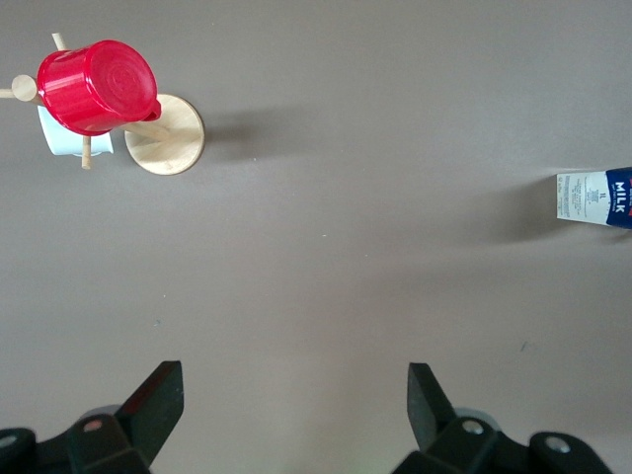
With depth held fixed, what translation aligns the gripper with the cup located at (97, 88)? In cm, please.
left by 17.1 centimeters and up by 17.4 centimeters
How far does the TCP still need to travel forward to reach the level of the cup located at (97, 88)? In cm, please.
16.1 centimeters
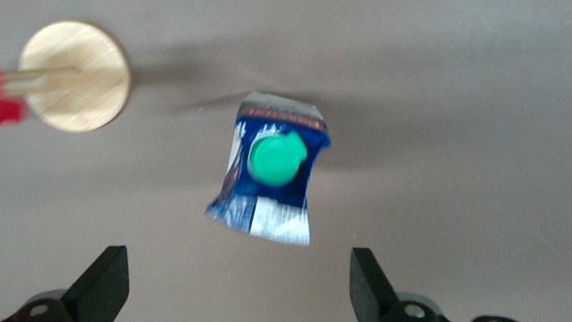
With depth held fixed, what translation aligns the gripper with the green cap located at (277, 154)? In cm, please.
right by 2.0 centimeters and up by 3.9 centimeters
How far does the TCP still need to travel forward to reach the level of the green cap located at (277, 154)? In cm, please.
7.6 centimeters
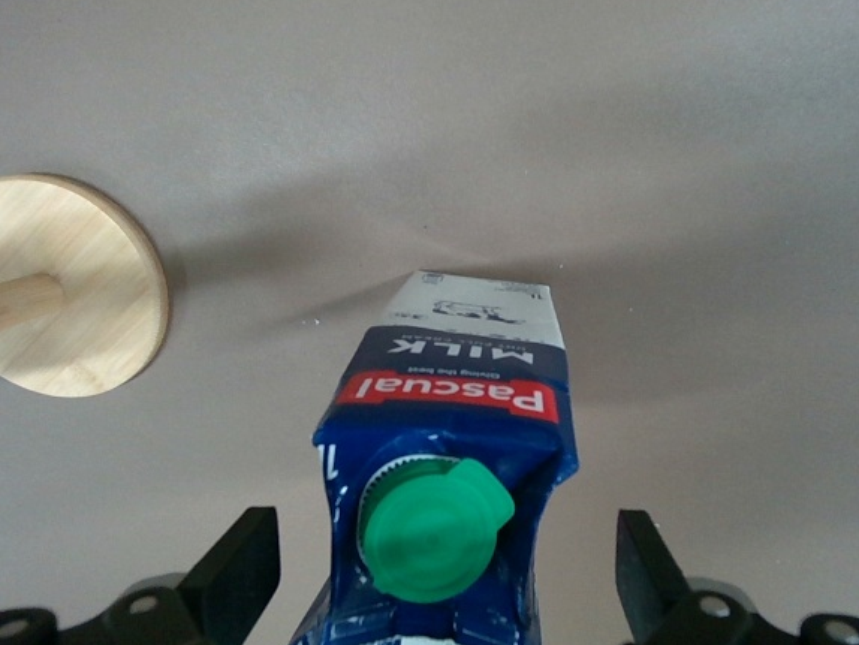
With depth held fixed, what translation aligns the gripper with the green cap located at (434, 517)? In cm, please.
left by 0.0 centimeters and up by 2.3 centimeters
